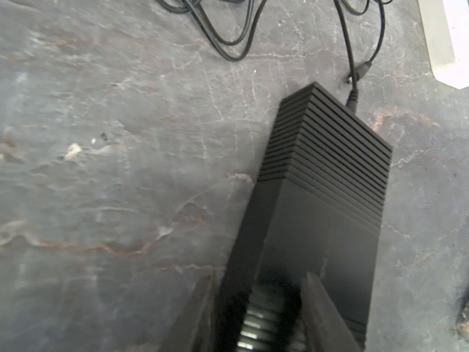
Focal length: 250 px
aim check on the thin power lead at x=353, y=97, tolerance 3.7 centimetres no
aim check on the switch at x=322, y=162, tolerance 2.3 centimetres no
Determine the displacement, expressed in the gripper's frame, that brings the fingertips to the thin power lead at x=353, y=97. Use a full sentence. Measured from the fingertips in the gripper's own frame, the thin power lead at x=353, y=97 lies 0.072 metres right, 0.041 metres up and 0.106 metres forward.
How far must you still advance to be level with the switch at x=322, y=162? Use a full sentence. Depth-wise, along the approach, the switch at x=322, y=162 lies in front of the fingers by 0.036 metres.
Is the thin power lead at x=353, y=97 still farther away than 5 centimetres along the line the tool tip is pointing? yes
